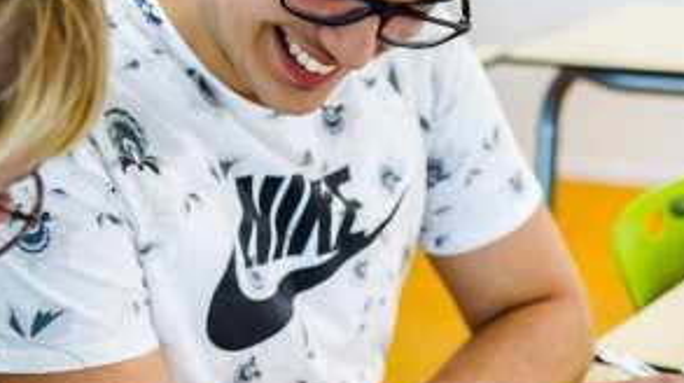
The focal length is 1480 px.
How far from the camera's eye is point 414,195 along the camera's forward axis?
1397 mm

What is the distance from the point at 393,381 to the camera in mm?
3107

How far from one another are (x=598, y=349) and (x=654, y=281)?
38cm

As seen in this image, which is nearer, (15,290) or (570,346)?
(15,290)

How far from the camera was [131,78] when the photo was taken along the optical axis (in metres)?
1.20

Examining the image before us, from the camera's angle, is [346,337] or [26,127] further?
[346,337]

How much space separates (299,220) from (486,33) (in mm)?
3428

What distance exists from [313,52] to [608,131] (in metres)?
3.44

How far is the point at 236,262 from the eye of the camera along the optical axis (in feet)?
3.98

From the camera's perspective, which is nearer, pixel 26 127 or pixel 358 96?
pixel 26 127

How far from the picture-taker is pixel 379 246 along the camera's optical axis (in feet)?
4.42

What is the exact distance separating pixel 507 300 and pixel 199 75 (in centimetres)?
44

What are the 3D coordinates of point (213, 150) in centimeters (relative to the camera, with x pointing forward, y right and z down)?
(122, -11, -3)

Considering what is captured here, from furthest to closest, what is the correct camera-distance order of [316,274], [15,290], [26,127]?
[316,274] > [15,290] > [26,127]

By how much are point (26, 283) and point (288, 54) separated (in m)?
0.27

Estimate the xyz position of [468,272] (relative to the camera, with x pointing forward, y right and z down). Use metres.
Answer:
(1.49, 0.13, 0.08)

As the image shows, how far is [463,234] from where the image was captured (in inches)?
57.8

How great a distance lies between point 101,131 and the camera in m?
1.15

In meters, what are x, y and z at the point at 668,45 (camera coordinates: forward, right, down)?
(2.96, 0.66, -0.30)

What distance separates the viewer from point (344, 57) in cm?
115

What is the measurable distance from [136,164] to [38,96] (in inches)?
15.8

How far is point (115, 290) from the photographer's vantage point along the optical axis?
1.11m

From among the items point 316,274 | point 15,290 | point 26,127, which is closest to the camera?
point 26,127
